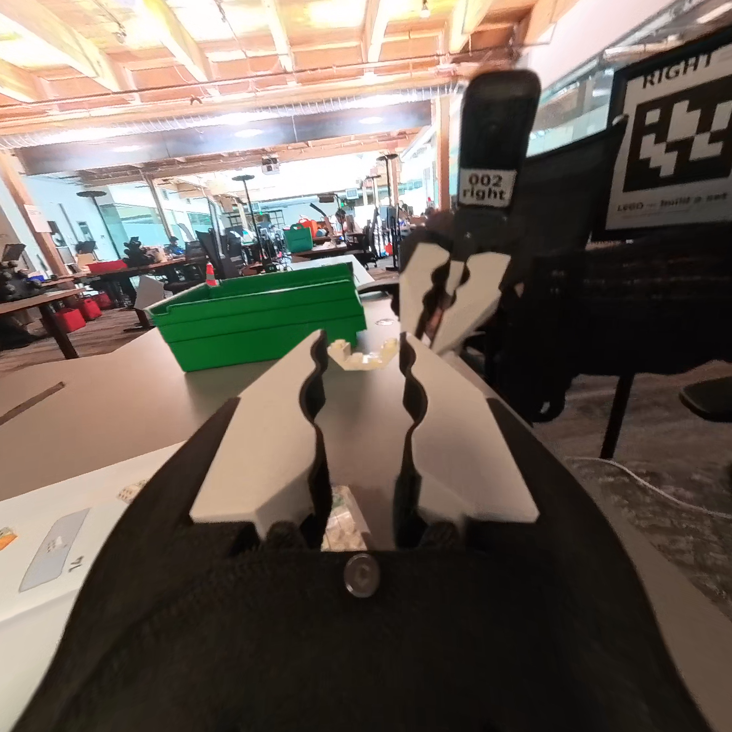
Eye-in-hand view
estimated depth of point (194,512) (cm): 6.3
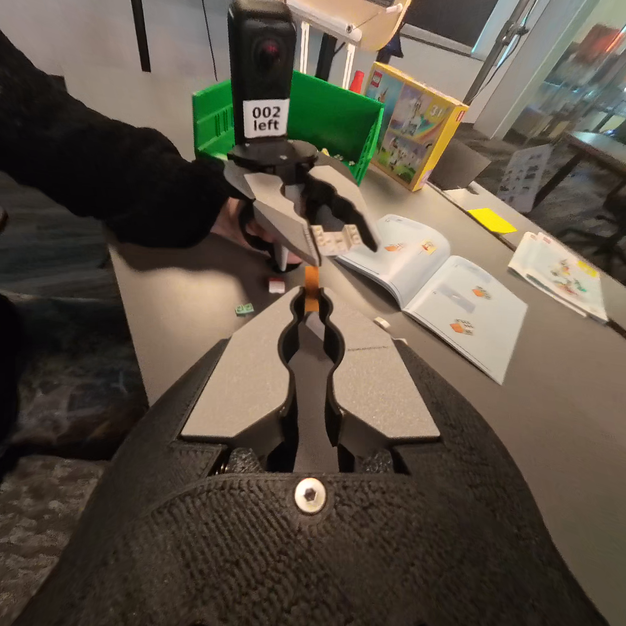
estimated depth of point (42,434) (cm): 28.1
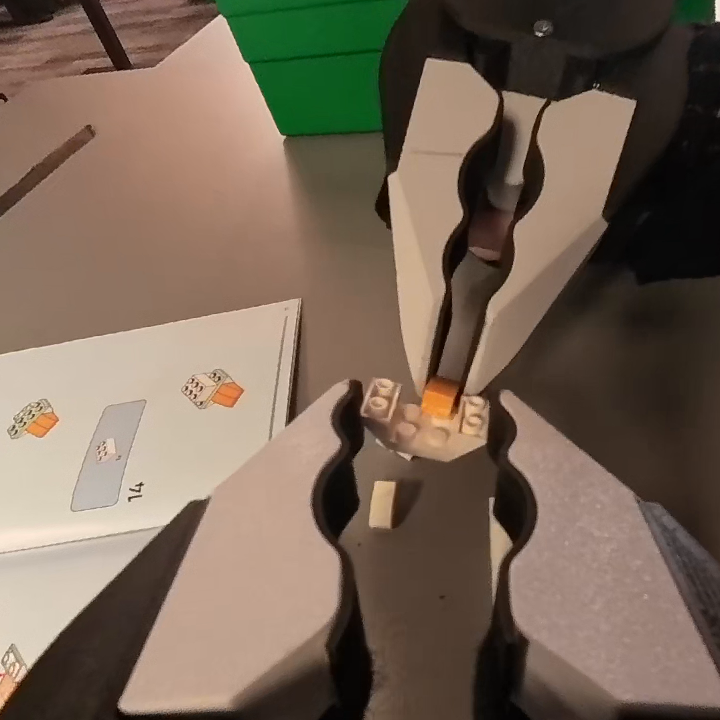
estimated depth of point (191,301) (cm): 31.8
